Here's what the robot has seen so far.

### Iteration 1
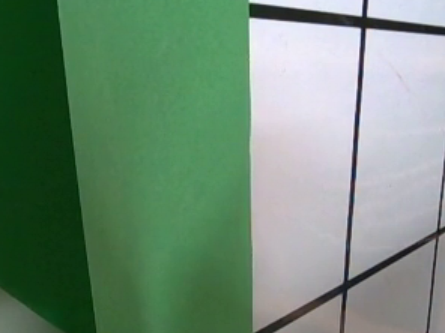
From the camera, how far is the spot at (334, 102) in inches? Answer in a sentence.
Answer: The depth is 8.2in.
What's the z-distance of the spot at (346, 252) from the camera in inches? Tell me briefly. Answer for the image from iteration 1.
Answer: About 9.2in from the camera.

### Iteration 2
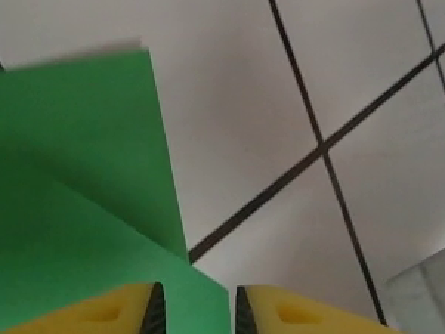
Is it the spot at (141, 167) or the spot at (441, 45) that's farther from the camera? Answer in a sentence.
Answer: I think the spot at (441, 45).

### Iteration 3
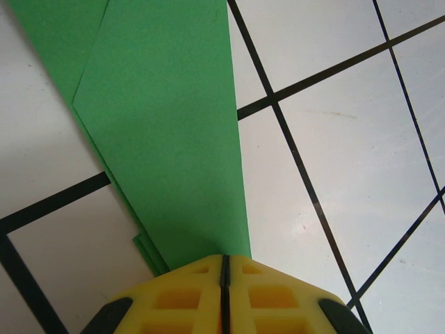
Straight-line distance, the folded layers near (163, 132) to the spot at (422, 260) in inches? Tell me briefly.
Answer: Best guess: 6.6in.
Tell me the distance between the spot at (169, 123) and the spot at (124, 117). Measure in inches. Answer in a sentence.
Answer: It comes to 0.6in.
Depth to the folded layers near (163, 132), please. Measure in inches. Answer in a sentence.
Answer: Its depth is about 3.4in.
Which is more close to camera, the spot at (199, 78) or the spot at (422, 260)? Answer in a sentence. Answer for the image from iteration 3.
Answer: The spot at (199, 78) is closer to the camera.
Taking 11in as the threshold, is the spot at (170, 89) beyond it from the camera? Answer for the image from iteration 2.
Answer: No.
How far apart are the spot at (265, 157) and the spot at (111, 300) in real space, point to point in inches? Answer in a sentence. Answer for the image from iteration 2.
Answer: I get 4.3in.
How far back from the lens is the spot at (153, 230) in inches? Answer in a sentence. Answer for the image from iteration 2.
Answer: It's 6.2in away.
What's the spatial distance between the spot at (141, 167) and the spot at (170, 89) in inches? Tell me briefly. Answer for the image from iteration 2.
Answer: Around 0.9in.
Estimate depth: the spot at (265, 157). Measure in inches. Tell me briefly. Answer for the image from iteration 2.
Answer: Somewhere near 7.4in.
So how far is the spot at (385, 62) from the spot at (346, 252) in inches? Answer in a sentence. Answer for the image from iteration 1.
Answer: It comes to 3.0in.
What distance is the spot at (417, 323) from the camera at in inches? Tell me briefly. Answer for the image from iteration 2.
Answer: Maybe 4.9in.
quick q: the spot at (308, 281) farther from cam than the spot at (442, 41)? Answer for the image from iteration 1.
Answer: No.
